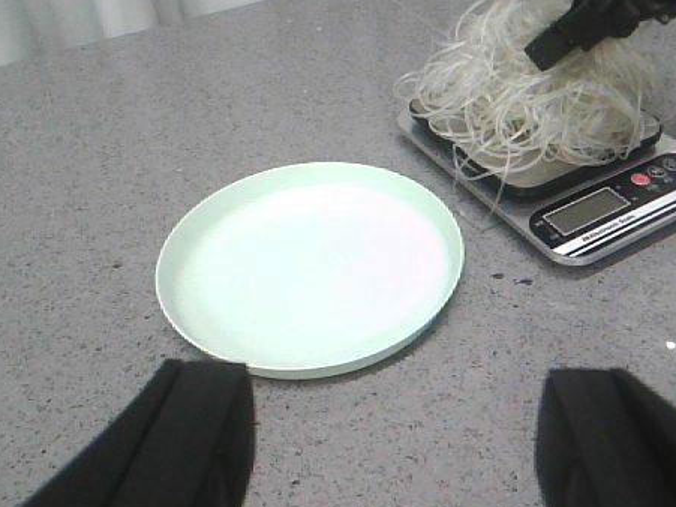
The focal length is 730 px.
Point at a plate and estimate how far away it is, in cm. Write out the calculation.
Position in the image: (305, 272)
Endpoints: (156, 270), (460, 270)
Size in the image = 460 − 156 = 304 px
True size ≈ 17.8 cm
Distance from the camera = focal length × true size / size in the image = 730 × 17.8 / 304 = 42.7 cm
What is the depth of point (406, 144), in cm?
56.0
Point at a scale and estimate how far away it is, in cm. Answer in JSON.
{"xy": [577, 215], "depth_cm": 45.6}
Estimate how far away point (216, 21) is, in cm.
74.7
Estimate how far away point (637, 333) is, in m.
0.41
